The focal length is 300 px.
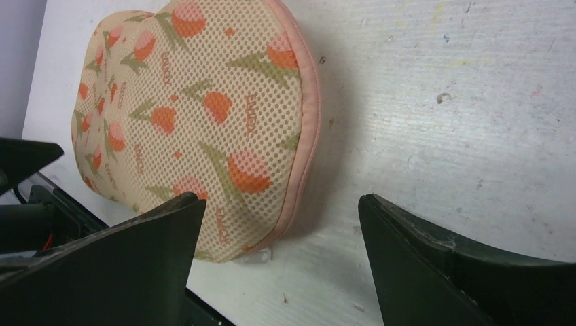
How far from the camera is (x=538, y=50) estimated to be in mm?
128

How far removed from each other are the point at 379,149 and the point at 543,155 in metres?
0.070

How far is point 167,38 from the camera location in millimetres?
189

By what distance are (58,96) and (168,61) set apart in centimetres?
39.4

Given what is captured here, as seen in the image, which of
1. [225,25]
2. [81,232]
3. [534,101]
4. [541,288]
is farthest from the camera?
[81,232]

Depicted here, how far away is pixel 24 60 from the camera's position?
55.8 centimetres

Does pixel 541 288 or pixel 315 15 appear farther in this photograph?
pixel 315 15

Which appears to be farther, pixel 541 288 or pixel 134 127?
pixel 134 127

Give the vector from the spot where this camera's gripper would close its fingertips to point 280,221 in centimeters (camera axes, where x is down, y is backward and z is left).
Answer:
(1.4, -1.0, 0.0)

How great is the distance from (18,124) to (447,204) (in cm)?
75.0

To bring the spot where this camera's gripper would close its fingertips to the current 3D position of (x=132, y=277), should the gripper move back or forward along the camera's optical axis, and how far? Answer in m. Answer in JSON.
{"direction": "back", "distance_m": 0.067}

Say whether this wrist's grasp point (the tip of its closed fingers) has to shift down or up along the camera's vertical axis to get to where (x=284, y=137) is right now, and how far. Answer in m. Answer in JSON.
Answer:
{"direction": "up", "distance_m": 0.031}

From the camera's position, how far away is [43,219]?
1.261 ft

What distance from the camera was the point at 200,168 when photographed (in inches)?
6.92

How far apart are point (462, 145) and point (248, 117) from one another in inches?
4.28

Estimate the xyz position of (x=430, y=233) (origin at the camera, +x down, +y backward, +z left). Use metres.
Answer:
(0.022, -0.090, -0.045)

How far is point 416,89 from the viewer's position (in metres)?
0.156

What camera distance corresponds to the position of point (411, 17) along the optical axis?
0.161 meters

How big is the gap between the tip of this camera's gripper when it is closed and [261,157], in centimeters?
2.4

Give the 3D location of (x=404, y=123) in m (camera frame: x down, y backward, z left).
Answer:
(-0.021, -0.158, -0.064)

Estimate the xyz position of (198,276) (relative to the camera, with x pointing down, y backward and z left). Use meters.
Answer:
(0.092, -0.238, 0.071)

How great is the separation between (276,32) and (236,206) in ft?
0.311

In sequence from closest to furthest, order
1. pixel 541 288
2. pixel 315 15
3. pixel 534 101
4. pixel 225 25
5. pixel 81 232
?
1. pixel 541 288
2. pixel 534 101
3. pixel 225 25
4. pixel 315 15
5. pixel 81 232

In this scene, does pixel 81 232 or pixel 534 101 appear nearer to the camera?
pixel 534 101

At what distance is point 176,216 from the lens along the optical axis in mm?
115

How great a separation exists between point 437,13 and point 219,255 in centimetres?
17.9

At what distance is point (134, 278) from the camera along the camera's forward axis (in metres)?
0.084
